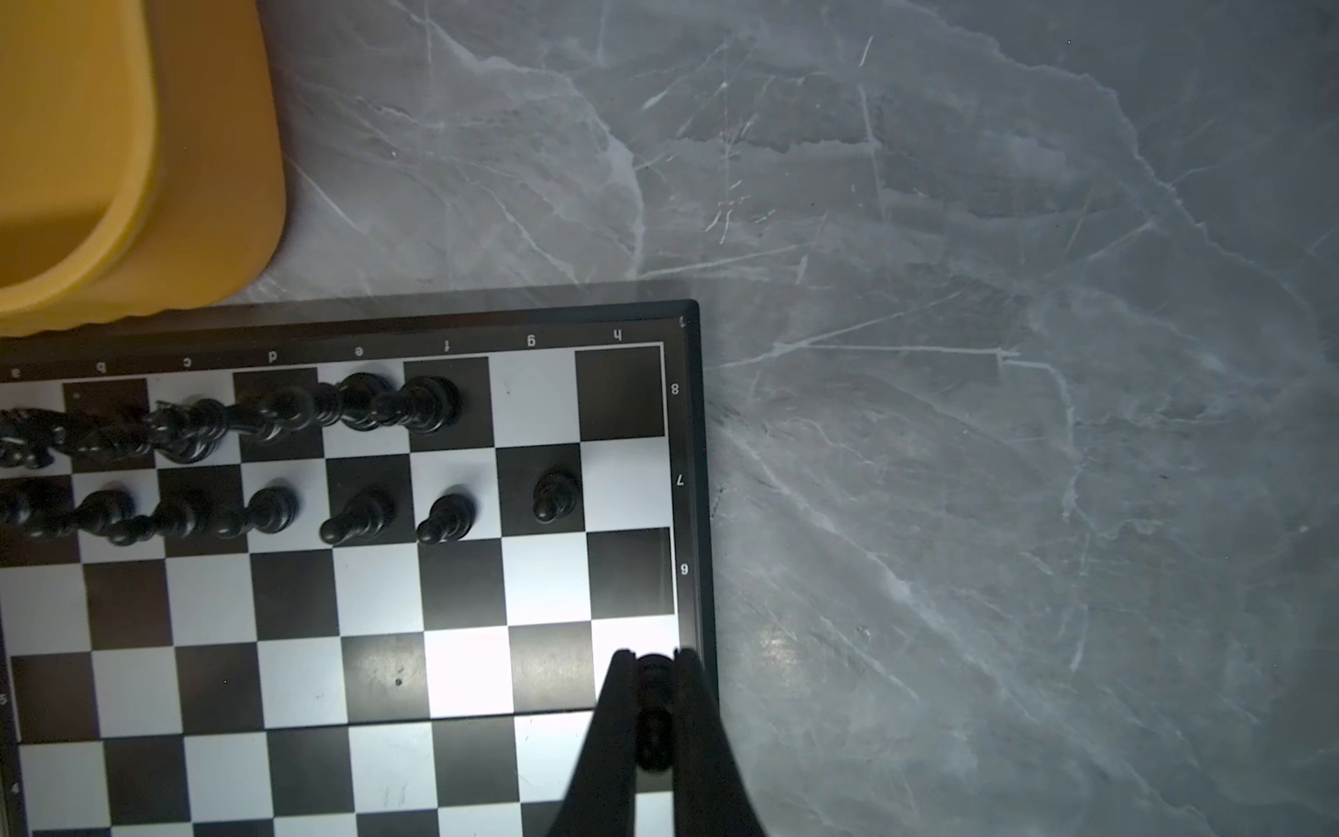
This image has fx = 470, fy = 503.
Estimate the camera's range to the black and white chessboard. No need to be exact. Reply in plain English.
From the lens, the black and white chessboard is about 18 centimeters away.
